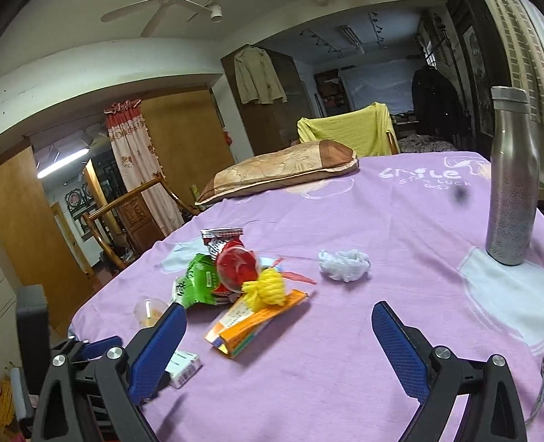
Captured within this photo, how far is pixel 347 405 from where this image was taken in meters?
0.130

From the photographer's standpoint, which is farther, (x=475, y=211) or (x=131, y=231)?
(x=131, y=231)

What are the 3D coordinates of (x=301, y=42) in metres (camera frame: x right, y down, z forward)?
(0.434, -2.891, 2.885)

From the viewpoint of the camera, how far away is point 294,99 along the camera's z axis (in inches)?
113.05

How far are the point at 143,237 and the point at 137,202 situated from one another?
201mm

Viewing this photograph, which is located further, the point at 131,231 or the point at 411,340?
the point at 131,231

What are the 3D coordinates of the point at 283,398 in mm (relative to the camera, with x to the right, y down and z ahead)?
(9, 150, 154)

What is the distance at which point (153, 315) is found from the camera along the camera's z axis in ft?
0.902

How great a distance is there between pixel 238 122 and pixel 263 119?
0.348 metres

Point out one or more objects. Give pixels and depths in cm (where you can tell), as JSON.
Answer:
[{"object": "green wrapper", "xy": [200, 280], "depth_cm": 29.0}, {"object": "orange carton", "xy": [256, 322], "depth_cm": 21.0}, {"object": "crumpled white tissue", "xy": [344, 264], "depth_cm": 25.7}, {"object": "brown pillow", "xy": [279, 169], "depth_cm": 76.3}, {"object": "steel bottle", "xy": [513, 186]}]

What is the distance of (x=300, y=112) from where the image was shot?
117.18 inches

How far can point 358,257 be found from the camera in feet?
0.860

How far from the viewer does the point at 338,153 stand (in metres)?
0.703

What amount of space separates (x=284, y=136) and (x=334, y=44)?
264.9 cm

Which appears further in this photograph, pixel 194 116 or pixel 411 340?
pixel 194 116

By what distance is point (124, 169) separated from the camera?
1.663m

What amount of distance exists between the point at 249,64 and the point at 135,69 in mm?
1225

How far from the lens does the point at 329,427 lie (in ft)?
0.383
